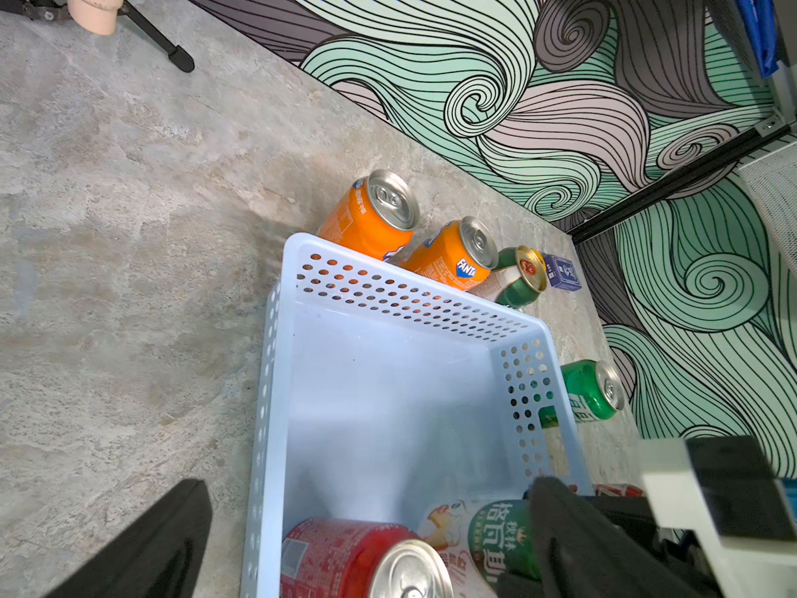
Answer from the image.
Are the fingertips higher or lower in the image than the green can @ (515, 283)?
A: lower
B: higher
A
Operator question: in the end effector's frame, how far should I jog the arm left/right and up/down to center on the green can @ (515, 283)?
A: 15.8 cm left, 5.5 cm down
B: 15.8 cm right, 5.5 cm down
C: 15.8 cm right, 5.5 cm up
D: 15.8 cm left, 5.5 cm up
B
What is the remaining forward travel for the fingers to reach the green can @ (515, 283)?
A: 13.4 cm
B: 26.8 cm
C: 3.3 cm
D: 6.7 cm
B
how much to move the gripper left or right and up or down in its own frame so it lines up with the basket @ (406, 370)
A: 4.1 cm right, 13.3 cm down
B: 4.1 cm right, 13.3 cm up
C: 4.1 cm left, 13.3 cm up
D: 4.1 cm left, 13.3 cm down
A
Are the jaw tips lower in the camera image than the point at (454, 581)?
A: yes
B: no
B
